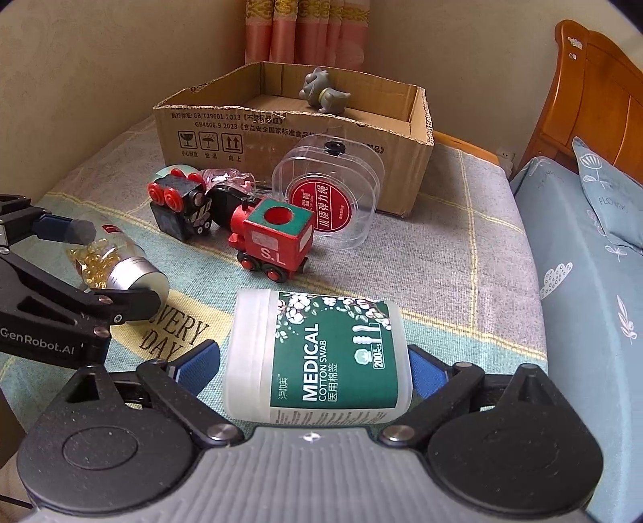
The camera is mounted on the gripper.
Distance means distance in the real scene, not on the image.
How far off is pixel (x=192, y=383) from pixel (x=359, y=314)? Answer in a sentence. The direct distance between pixel (x=359, y=314) and pixel (x=192, y=383) works out to 8.3 cm.
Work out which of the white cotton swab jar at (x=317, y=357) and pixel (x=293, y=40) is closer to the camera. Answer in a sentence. Of pixel (x=293, y=40) and the white cotton swab jar at (x=317, y=357), the one nearer the lens is the white cotton swab jar at (x=317, y=357).
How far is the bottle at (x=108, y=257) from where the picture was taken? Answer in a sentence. Along the camera's viewing axis, the bottle at (x=108, y=257) is 15.0 cm out.
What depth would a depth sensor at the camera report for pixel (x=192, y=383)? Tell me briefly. Pixel (x=192, y=383) sits 11.1 cm from the camera.
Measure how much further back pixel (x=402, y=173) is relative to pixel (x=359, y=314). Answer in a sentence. The depth gap between pixel (x=359, y=314) and the farther pixel (x=402, y=173) is 7.8 cm.
